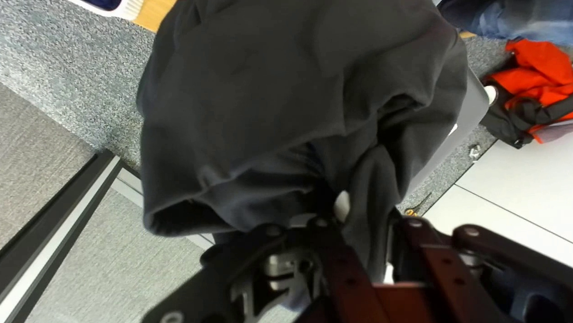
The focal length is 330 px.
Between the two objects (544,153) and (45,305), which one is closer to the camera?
(45,305)

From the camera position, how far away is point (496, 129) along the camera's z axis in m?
1.66

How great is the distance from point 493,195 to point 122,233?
1.70 meters

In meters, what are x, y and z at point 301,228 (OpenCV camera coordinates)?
(0.006, 0.027, 0.132)

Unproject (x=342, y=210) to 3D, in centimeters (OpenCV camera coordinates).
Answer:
(2.3, 2.0, 13.8)

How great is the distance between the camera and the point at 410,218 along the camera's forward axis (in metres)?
0.13

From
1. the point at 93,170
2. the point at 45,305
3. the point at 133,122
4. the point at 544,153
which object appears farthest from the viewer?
the point at 544,153

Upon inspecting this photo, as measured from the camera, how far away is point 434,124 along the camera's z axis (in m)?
0.16

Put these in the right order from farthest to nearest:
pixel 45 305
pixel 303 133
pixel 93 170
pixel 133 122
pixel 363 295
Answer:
pixel 45 305 → pixel 133 122 → pixel 93 170 → pixel 303 133 → pixel 363 295

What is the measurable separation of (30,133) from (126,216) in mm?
451

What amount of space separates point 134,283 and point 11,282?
1013 millimetres

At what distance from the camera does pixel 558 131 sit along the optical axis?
4.794 ft

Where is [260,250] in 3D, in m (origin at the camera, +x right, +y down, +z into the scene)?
(-0.009, 0.029, 0.109)

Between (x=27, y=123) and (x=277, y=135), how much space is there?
138.1 centimetres

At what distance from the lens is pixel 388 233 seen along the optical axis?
0.452 feet

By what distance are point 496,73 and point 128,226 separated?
5.955 ft

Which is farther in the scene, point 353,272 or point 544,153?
point 544,153

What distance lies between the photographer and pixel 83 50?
1.16 m

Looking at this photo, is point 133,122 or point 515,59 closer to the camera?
point 133,122

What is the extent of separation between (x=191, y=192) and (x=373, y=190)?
0.08 meters

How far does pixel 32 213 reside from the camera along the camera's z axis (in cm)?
126.9

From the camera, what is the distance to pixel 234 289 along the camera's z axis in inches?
3.68

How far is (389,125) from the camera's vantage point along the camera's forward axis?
155 mm
